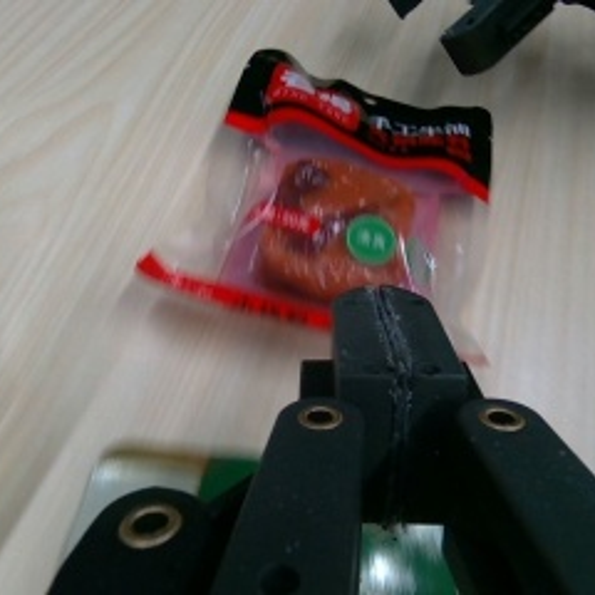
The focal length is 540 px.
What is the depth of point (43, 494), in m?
0.15
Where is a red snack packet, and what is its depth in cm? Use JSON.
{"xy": [350, 224], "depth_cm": 18.1}
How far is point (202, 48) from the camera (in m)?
0.27
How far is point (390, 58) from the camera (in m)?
0.28
